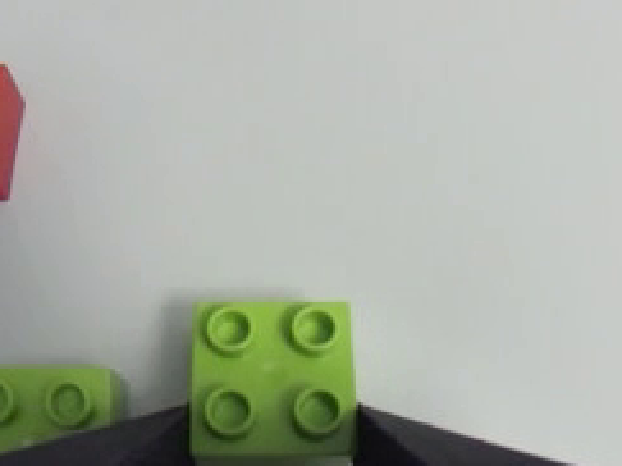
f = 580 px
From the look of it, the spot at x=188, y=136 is 0.148 meters from the camera.
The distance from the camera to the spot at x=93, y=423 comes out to 0.101 meters.
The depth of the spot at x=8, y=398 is 0.098 meters.
